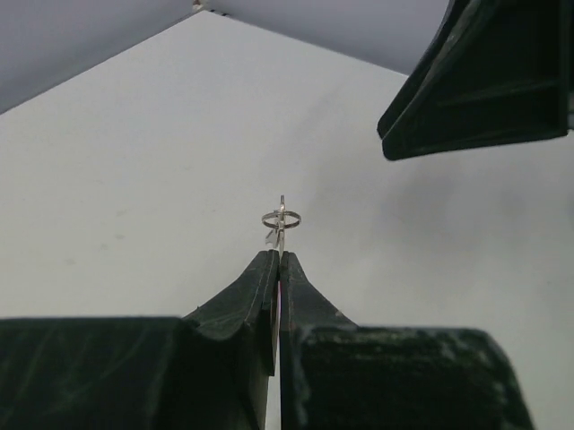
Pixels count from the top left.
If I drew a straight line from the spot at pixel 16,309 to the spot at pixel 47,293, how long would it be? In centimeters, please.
2.4 centimeters
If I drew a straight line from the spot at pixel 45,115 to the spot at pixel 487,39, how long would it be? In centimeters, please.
48.8 centimeters
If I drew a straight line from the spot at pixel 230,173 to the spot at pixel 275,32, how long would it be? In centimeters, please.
43.8 centimeters
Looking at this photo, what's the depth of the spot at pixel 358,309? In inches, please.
12.2 inches
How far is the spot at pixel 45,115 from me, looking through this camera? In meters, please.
0.436 meters
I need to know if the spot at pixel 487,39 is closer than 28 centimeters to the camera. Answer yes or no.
yes
